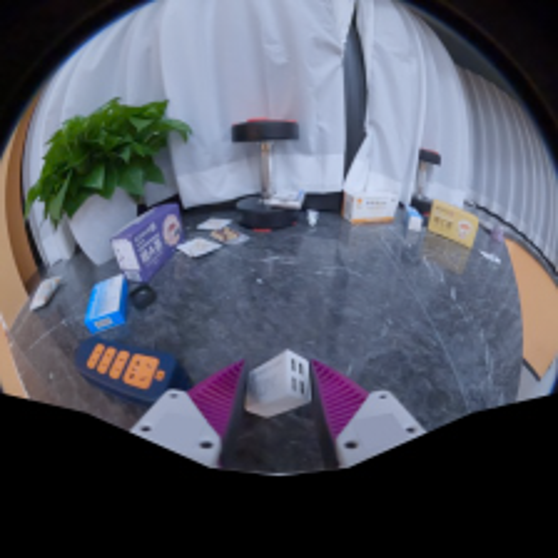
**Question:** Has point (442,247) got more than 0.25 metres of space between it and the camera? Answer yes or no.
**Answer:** Yes.

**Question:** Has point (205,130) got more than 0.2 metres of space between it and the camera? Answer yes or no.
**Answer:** Yes.

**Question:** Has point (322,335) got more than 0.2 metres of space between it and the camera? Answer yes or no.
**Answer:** Yes.

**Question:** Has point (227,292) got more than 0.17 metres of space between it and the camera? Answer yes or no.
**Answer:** Yes.

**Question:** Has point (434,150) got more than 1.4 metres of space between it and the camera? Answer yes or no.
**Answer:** No.

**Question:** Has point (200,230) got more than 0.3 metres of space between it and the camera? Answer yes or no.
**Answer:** Yes.

